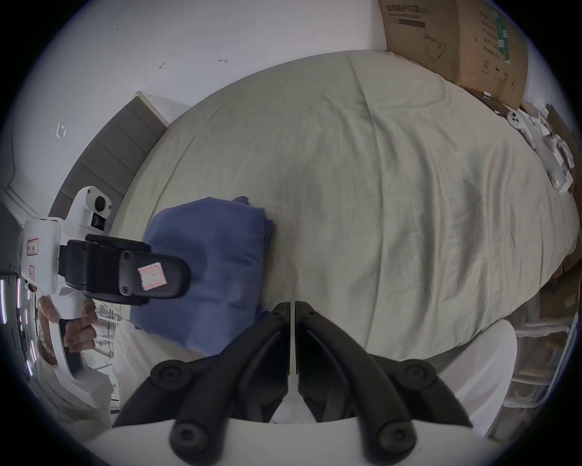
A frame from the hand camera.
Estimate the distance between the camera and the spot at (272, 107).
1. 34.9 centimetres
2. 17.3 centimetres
1. 34.9 centimetres
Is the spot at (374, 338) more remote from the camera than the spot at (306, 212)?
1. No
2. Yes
1. No
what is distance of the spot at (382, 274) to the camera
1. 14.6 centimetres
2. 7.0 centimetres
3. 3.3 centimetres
1. 14.6 centimetres
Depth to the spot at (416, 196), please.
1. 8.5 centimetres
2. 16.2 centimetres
2. 16.2 centimetres
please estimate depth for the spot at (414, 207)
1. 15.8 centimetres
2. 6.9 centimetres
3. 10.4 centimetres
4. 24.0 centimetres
1. 15.8 centimetres
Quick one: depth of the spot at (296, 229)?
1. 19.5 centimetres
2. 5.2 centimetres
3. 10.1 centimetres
1. 19.5 centimetres
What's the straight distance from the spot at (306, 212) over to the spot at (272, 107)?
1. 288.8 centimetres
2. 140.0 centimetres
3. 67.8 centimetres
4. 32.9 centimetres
4. 32.9 centimetres
